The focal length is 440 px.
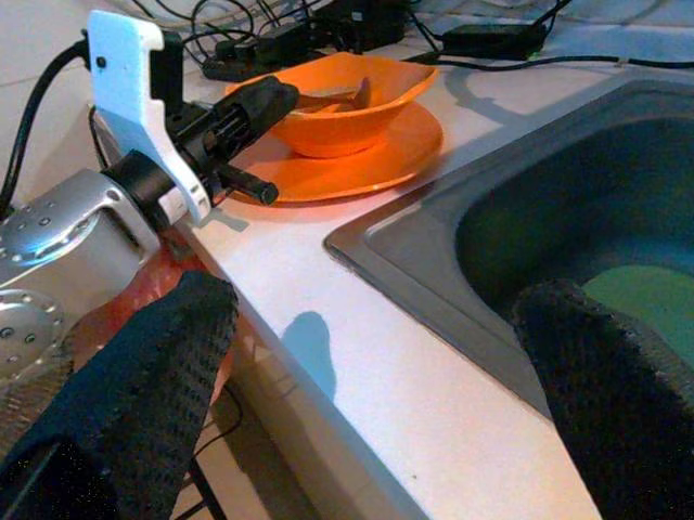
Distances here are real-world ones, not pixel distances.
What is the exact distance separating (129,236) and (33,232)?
1.71 inches

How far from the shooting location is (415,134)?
0.399 metres

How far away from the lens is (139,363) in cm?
6.3

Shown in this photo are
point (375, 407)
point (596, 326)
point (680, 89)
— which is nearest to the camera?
point (596, 326)

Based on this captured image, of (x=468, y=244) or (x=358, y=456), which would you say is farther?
(x=468, y=244)

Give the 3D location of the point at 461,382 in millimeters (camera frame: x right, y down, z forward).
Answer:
(52, 58, 200)

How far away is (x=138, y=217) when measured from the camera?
0.759 ft

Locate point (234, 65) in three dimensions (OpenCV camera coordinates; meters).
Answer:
(-0.176, -0.296, 0.666)

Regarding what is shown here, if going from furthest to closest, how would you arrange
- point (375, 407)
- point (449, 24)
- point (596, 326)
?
point (449, 24) → point (375, 407) → point (596, 326)

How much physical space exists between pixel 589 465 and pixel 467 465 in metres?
0.106

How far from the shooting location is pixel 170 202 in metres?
0.241

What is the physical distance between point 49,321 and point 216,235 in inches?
5.70

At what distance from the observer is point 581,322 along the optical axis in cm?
7.7

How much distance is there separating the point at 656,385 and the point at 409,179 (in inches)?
11.96

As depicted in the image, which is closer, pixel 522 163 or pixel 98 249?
pixel 98 249

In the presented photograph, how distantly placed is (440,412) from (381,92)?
336 millimetres

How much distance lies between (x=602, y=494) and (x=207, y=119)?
0.251 meters

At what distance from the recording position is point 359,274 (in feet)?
0.896

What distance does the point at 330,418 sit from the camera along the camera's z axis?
21.6 cm

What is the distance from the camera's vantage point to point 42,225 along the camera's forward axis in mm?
206

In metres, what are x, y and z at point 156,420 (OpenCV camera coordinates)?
(-0.029, 0.025, 0.065)

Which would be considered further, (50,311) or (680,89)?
(680,89)

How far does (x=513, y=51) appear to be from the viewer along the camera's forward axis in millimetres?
565
